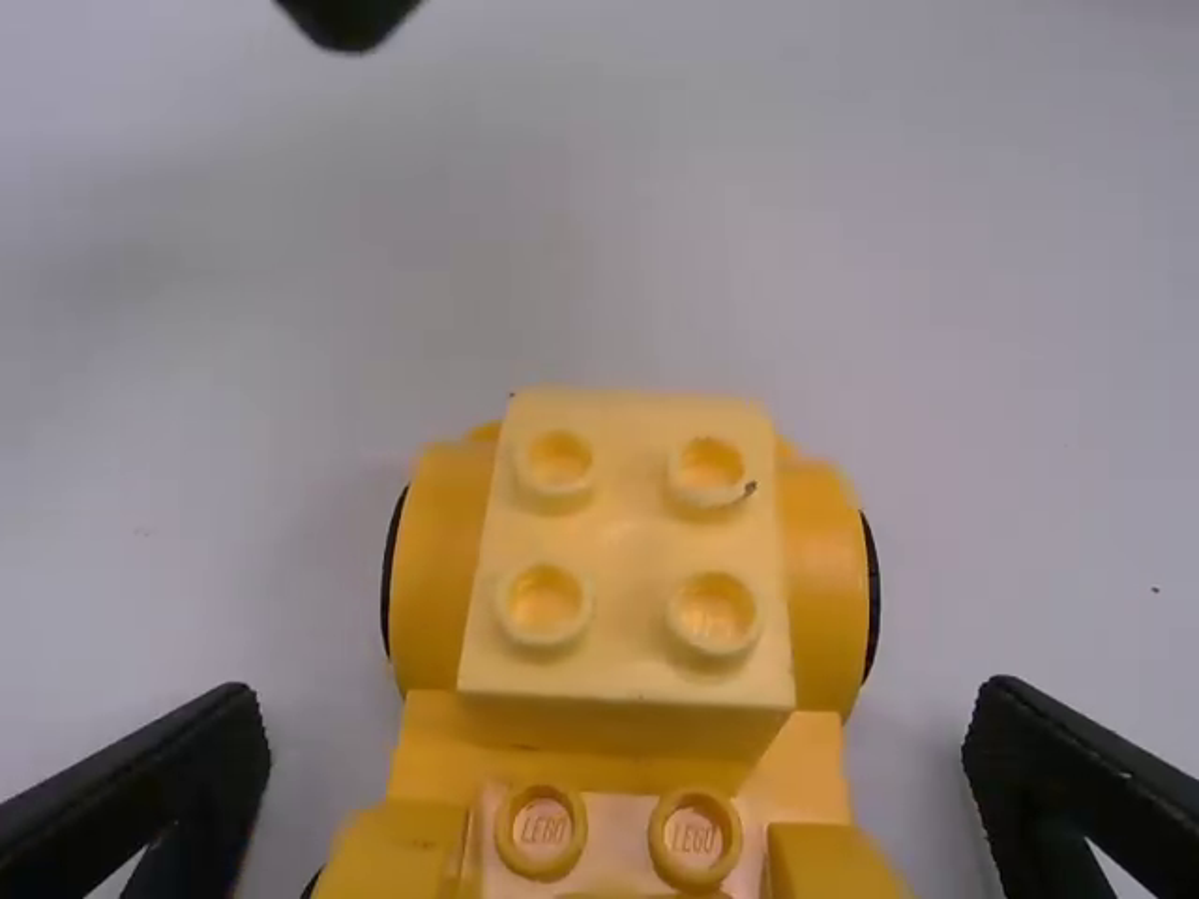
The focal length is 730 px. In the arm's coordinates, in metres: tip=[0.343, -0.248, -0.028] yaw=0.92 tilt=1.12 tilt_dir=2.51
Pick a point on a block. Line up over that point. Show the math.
Block: at (626, 632)
Where the gripper would land: (619, 721)
Gap right in the image: about 0.002 m
Gap up in the image: about 0.000 m
Image right, in the arm's axes = (cos(yaw), sin(yaw)) = (cos(0.92), sin(0.92)) = (0.606, 0.796)
Image up, in the arm's axes = (-sin(yaw), cos(yaw)) = (-0.796, 0.606)
Move = gap right * image right + gap up * image up = 0.002 * (0.606, 0.796) + 0.000 * (-0.796, 0.606) = (0.001, 0.002) m
Goal = tip + move = (0.343, -0.248) + (0.001, 0.002) = (0.344, -0.246) m
Distance to move = sqrt(0.001^2 + 0.002^2) = 0.002 m
Lined up before moving (within 0.02 m)? 0.002 < 0.02, so yes
